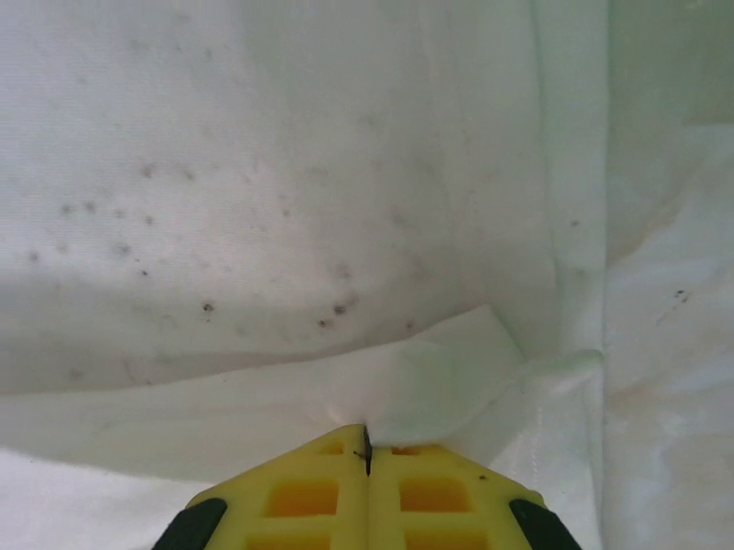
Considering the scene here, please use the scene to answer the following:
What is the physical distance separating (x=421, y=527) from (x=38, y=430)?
0.14 meters

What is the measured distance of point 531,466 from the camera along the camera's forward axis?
0.416 feet

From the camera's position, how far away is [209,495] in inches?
2.55

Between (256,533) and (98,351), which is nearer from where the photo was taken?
(256,533)

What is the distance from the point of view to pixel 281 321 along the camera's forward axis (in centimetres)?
11.7

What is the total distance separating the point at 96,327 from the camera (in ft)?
0.41

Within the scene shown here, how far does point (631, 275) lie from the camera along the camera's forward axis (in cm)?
10.2

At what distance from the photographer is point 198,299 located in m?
0.12

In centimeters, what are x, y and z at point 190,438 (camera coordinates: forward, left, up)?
(13.6, 5.3, -4.8)

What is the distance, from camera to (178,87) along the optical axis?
0.09 m

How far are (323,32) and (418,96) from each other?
22 mm

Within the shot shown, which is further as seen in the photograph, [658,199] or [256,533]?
[658,199]

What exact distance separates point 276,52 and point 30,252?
8.3 centimetres

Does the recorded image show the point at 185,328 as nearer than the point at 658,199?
No

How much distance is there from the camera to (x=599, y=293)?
0.10 m

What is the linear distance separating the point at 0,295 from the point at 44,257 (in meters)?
0.02

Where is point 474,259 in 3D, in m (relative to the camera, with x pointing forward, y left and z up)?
(0.104, -0.025, 0.005)

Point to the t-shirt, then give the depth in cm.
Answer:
(287, 172), 10.0 cm
